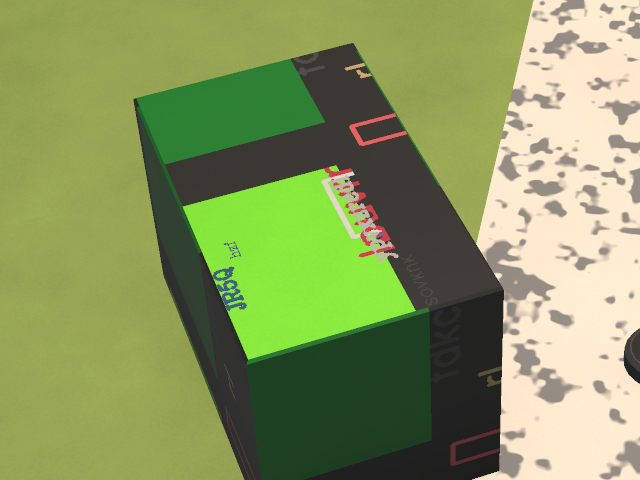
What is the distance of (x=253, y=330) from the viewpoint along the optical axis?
42.7cm

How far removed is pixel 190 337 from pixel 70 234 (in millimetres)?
73

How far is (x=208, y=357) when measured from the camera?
493 millimetres

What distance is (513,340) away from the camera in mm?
523

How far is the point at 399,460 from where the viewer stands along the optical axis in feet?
1.530

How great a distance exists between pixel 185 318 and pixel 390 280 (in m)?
0.106

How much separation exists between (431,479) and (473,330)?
5.8 cm

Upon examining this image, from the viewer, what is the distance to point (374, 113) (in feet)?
1.601

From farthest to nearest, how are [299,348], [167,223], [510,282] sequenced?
[510,282] → [167,223] → [299,348]

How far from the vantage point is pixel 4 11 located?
670 mm

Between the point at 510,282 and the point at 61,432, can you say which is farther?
the point at 510,282

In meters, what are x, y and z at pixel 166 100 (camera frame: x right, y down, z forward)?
(-0.046, -0.042, 0.498)

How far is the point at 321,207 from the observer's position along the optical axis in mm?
460

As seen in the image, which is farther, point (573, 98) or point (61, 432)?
point (573, 98)

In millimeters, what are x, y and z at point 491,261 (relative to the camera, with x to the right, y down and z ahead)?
(56, 7, 550)

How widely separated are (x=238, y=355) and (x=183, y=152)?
77mm

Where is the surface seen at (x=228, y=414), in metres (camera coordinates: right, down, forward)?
(-0.026, 0.051, 0.483)

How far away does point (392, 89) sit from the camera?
619mm

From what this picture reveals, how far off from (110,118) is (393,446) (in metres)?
0.210

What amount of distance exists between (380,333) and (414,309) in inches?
0.42

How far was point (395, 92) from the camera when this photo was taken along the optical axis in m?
0.618

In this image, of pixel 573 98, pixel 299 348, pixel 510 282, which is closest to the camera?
pixel 299 348

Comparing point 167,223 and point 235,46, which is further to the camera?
point 235,46
